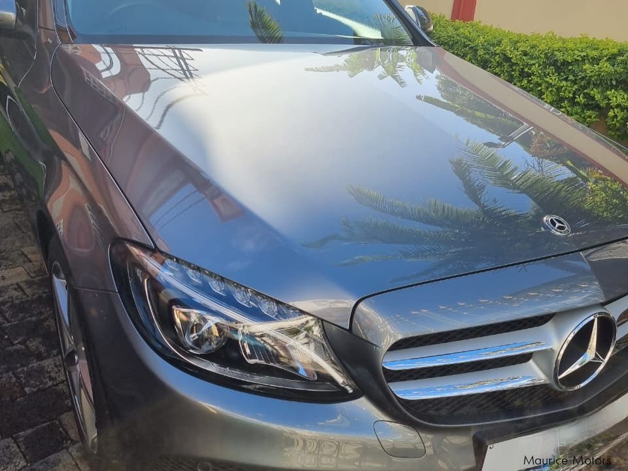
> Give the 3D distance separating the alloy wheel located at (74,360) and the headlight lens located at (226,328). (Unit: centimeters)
~60.5 centimeters.
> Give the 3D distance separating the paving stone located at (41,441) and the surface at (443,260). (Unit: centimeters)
~116.4 centimeters.
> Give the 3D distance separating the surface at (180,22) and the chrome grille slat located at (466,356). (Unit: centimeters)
~149.6 centimeters.
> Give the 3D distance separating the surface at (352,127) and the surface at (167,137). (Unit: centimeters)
~46.9 centimeters.
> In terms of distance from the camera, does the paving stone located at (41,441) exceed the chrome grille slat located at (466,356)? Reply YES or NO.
YES.
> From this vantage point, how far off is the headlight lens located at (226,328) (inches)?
~69.3 inches.
